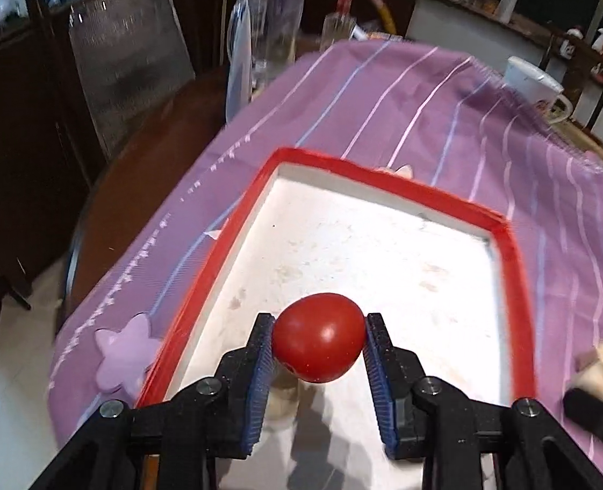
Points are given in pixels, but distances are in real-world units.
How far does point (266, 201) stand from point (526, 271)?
23.0 centimetres

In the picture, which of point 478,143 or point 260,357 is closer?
point 260,357

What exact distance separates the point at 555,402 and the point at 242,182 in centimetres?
30.4

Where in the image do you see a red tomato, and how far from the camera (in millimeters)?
(319, 338), 103 millimeters

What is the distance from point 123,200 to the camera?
27.9cm

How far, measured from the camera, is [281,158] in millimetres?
257

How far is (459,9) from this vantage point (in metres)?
1.103

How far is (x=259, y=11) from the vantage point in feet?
1.223

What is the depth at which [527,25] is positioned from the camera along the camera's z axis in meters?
1.021

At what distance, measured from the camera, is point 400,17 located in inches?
49.13

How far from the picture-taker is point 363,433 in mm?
156

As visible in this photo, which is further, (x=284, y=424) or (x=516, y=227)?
(x=516, y=227)

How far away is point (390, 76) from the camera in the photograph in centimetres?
34.4

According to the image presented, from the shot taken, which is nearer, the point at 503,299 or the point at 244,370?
the point at 244,370

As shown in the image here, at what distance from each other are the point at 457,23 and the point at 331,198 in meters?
1.501

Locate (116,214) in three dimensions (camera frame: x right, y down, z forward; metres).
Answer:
(-0.170, -0.027, 0.268)

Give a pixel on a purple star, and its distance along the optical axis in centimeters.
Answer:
[126, 353], 18.4 centimeters

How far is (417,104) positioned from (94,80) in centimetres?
48.7

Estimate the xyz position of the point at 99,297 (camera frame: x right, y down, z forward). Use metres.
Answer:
(-0.147, 0.039, 0.206)

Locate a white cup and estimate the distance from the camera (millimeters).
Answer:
[533, 85], 357 millimeters
